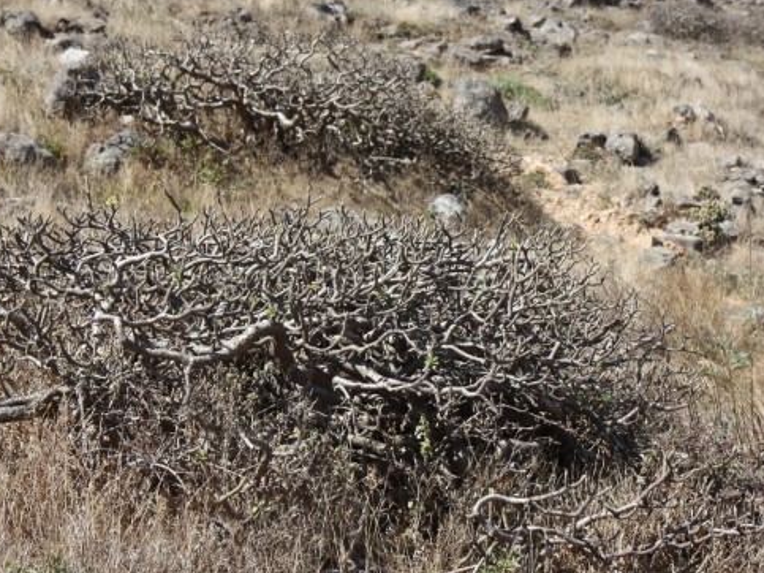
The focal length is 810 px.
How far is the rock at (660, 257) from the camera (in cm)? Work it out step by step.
Edges: (641, 258), (678, 255)
Physical size ~ 32.0 cm
Size in pixels = sqrt((678 - 641)**2 + (258 - 255)**2) = 37 px
Distance = focal length * physical size / size in pixels = 810 * 32.0 / 37 = 700.5 cm
